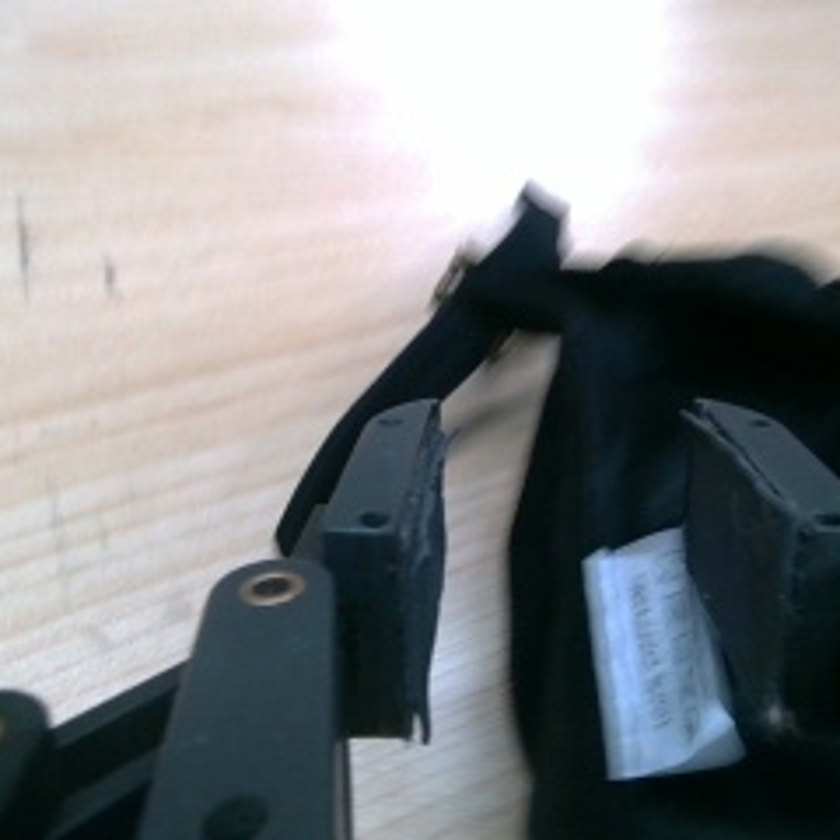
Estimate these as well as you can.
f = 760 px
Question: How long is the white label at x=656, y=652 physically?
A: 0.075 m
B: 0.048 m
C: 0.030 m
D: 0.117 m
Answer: C

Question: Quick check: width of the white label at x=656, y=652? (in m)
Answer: 0.015 m

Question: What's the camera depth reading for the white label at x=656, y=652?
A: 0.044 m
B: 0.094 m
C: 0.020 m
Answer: B

